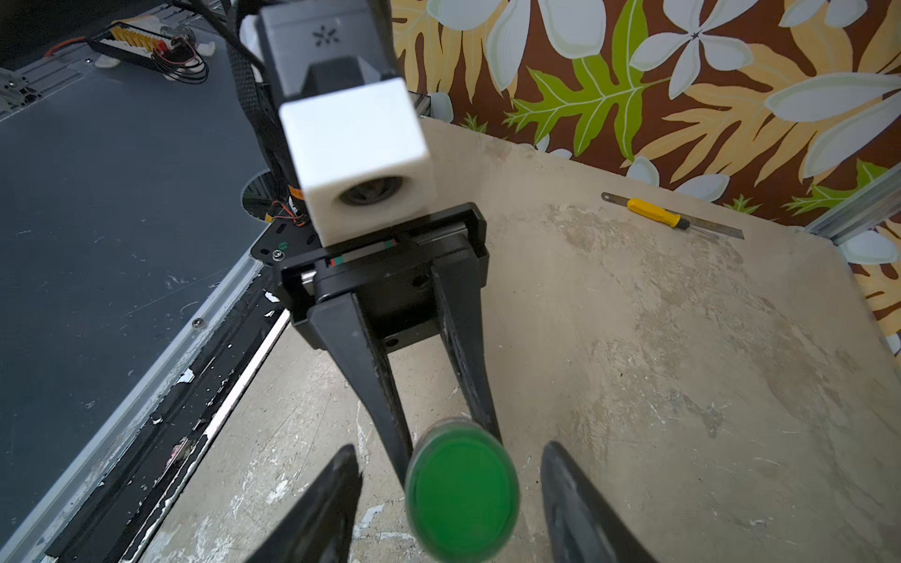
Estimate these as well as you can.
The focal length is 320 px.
Tell me the gap between the fingertips and the green lid seen at <461, 474>.
5 millimetres

